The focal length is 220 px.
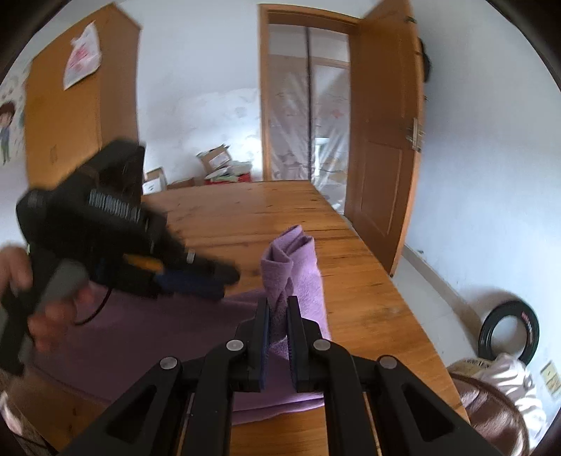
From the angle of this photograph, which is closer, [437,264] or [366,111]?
[437,264]

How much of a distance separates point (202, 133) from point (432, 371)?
1.674m

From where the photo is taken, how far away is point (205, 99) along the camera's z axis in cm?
130.0

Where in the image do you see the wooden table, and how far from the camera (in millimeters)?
(245, 214), 441 millimeters

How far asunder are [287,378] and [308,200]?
425mm

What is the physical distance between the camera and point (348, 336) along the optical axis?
0.173 metres

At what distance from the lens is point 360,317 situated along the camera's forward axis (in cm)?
19.3

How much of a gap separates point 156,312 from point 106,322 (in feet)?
0.223

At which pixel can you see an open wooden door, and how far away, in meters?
(386, 140), 1.205 meters

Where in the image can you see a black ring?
[509,333]

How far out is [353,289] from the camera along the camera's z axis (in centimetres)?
23.3

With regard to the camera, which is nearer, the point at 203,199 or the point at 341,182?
the point at 203,199

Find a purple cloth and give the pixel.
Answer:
[298,267]

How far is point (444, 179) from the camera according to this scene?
3.330 feet

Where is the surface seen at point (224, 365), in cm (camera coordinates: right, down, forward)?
(-1.9, 4.5, 6.0)

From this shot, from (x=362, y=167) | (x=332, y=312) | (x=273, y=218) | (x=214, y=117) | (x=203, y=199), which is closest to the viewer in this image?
(x=332, y=312)

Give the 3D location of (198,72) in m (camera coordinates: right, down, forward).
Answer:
(-0.583, -1.146, 1.192)

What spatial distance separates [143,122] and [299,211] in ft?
5.084

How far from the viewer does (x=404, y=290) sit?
114.4 centimetres

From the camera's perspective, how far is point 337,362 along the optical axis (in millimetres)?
61

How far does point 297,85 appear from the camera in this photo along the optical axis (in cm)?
159.7
